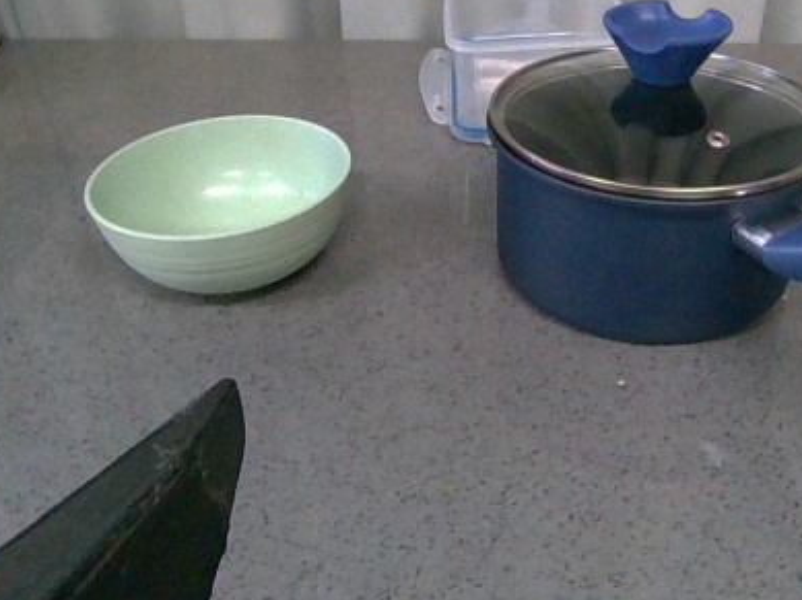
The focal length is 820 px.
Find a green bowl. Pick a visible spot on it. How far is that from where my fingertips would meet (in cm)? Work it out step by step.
Where the fingertips would meet: pixel (564, 402), depth ≈ 10.0 cm
Green bowl: pixel (213, 207), depth ≈ 48.5 cm
Forward = object depth − fingertip depth = 48.5 − 10.0 = 38.5 cm
Right of the fingertips ≈ -17.7 cm
Down from the fingertips ≈ -2.9 cm
Total distance = √(forward² + right² + down²) = √(38.5² + (-17.7)² + (-2.9)²) = 42.5 cm
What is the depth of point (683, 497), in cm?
32.0
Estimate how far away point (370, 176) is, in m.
0.542
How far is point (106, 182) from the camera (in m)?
0.433
